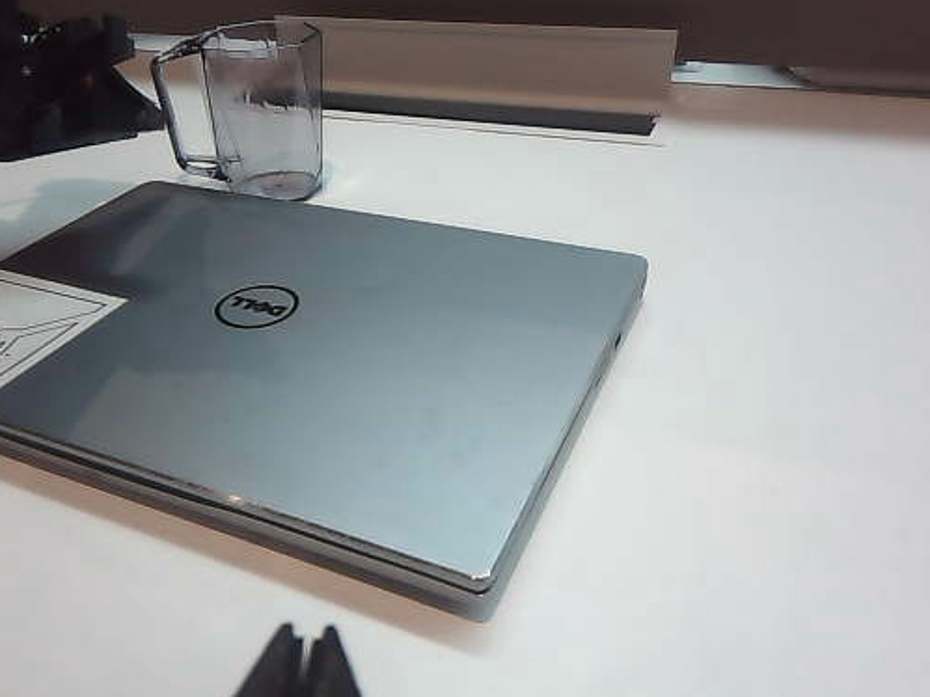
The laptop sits 25.2 cm from the gripper's fingertips.
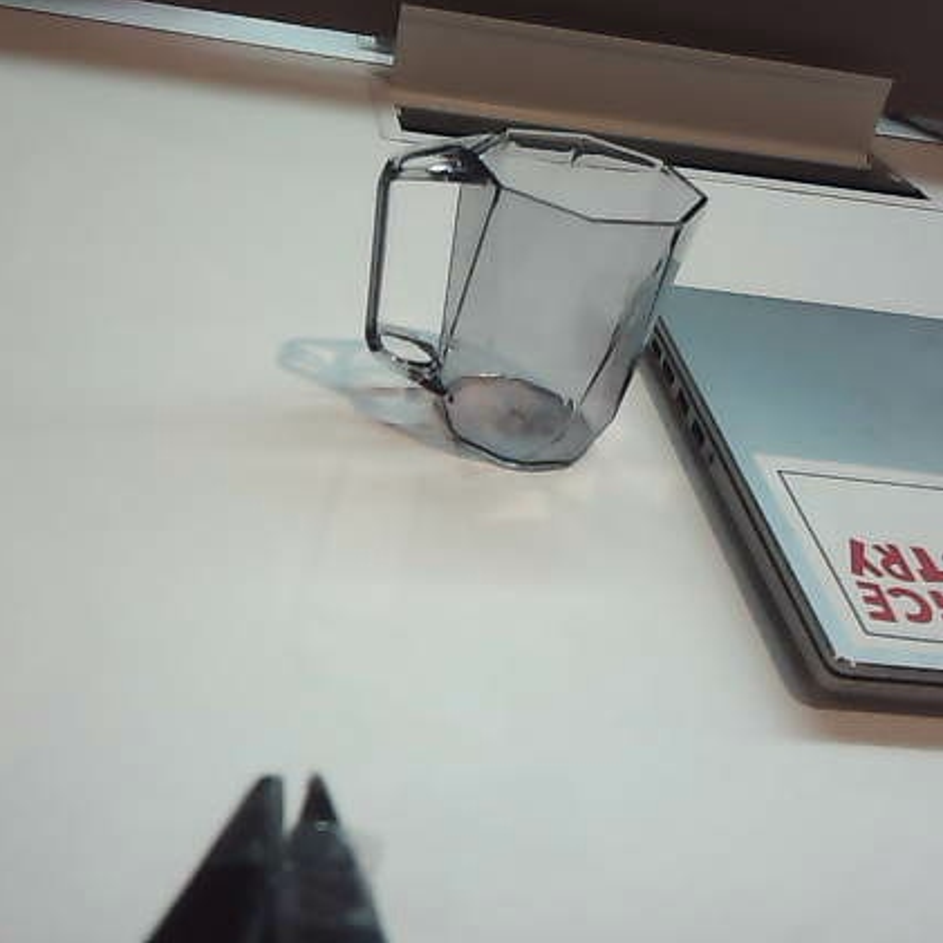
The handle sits 27.1 cm from the gripper's fingertips.
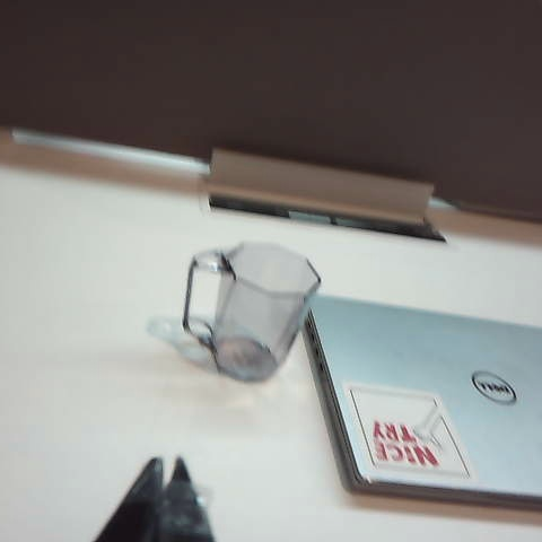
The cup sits 31.3 cm from the gripper's fingertips.
